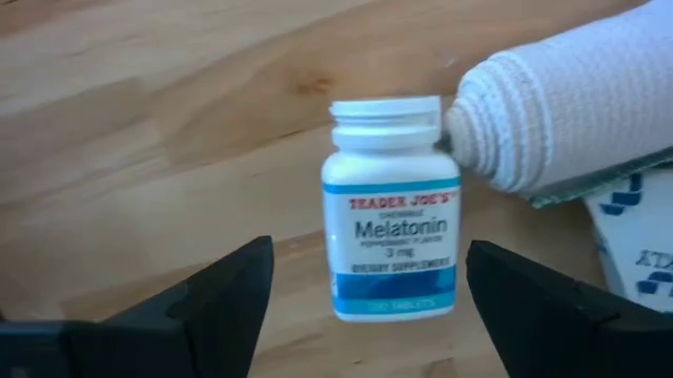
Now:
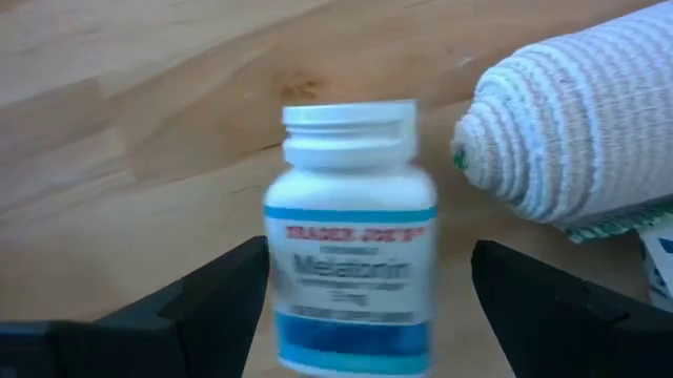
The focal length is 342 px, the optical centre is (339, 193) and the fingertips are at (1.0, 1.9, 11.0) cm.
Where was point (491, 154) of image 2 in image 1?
[471, 139]
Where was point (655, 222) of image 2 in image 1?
[595, 190]
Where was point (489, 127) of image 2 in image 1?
[469, 117]
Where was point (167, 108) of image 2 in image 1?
[197, 103]
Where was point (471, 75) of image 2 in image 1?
[455, 74]
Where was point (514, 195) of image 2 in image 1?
[489, 171]
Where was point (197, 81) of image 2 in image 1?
[224, 79]
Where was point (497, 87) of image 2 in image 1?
[476, 86]
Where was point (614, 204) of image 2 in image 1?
[562, 175]
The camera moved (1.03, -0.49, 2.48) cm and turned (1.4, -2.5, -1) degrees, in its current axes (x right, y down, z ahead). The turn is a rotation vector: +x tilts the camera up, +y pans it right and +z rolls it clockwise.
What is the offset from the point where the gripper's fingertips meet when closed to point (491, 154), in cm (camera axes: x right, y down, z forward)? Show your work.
In image 1: (471, 139)
Lens distortion: small
Corrected for the turn = (471, 139) rotated by (-1.4, 2.5, 1) degrees = (489, 149)
Disparity in y = 149 - 154 = -5 px, too small to triangulate
Estimated depth ~ 9.0 cm
Right of the camera = (x - centre x) * depth / focal length = (491 - 339) * 9.0 / 342 = 4.0 cm
Down from the camera = (y - centre y) * depth / focal length = (154 - 193) * 9.0 / 342 = -1.0 cm
Offset = (right, down, depth) - fingertips = (4.0, -1.0, 9.0) - (1.0, 1.9, 11.0) = (3.0, -2.9, -2.0) cm
Would the fingertips close on that exact spot? no
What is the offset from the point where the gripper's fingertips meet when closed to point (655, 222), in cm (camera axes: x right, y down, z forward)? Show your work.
In image 1: (595, 190)
Lens distortion: small
Corrected for the turn = (595, 190) rotated by (-1.4, 2.5, 1) degrees = (619, 203)
Disparity in x = 619 - 655 = -36 px
Pixels from centre = 619 - 339 = 280 px
Depth = (focal length * move right - pixels from centre * move ahead) / disparity = (342 * 1.03 - 280 * 2.48) / (-36) = (352.26 - 694.4) / (-36) = -342.14 / (-36) = 9.5 cm
Right of the camera = (x - centre x) * depth / focal length = (655 - 339) * 9.5 / 342 = 8.8 cm
Down from the camera = (y - centre y) * depth / focal length = (222 - 193) * 9.5 / 342 = 0.8 cm
Offset = (right, down, depth) - fingertips = (8.8, 0.8, 9.5) - (1.0, 1.9, 11.0) = (7.8, -1.1, -1.5) cm
Would the fingertips close on that exact spot? no
